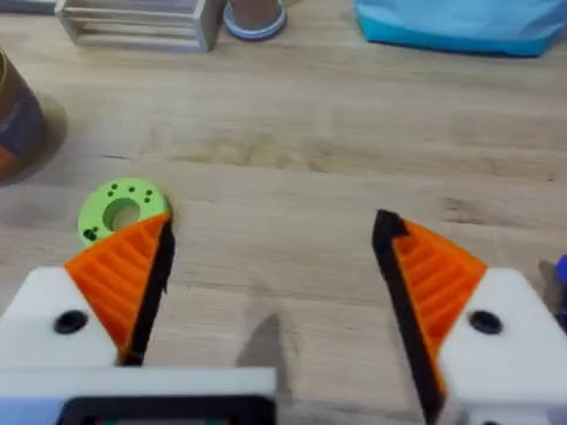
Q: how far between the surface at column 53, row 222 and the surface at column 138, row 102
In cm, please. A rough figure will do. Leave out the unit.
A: 17
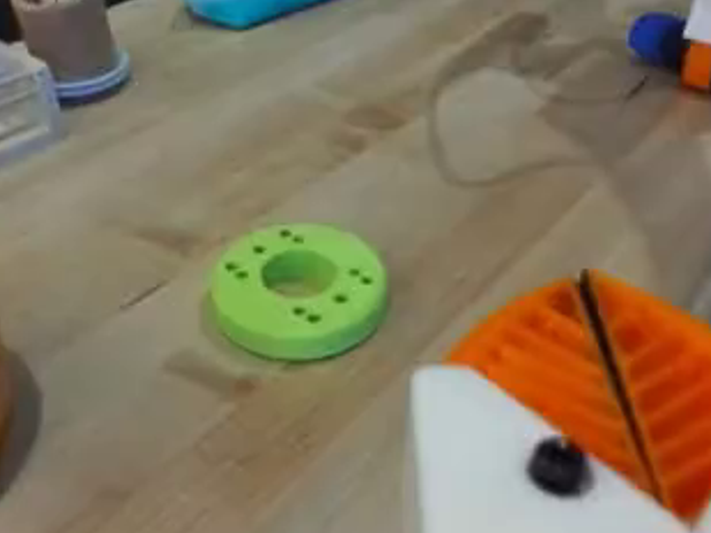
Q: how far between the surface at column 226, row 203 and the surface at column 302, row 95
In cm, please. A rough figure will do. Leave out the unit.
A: 14
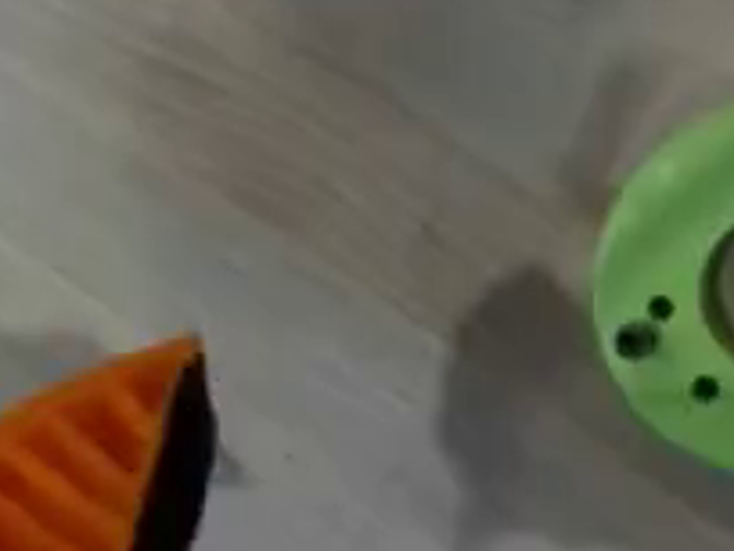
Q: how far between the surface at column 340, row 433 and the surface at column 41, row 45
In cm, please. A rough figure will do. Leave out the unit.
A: 14
